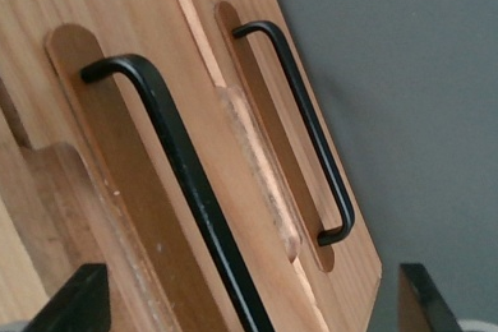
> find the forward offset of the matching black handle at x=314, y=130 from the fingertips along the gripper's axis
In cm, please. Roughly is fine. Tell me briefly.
19cm forward.
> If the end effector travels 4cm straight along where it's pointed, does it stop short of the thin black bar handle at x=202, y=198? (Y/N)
Y
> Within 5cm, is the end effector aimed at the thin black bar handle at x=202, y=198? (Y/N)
Y
